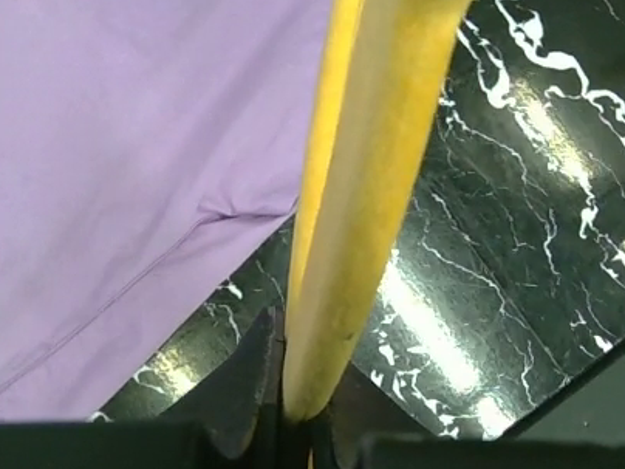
**Compared to the point at (39, 98), how much farther from the lens is the spot at (540, 37)? Answer in inches.**
2 inches.

**The spot at (96, 375) is how far from the camera? Answer in inches.**
14 inches.

**What's the distance from my viewpoint to the spot at (607, 231)? Answer in inches.**
16 inches.

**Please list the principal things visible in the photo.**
Lilac fabric, a yellow item, a dark marbled surface, dark gripper jaws

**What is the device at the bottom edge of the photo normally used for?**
It is normally used for grasping and holding objects.

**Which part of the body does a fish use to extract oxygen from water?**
Its gills

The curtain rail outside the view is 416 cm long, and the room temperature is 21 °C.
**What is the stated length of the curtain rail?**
The curtain rail is stated to be 416 cm long.

**What distance is the spot at (260, 189) from the camera at? Answer in inches.**
14 inches.

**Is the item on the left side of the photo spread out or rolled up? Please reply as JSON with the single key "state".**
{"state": "spread out"}

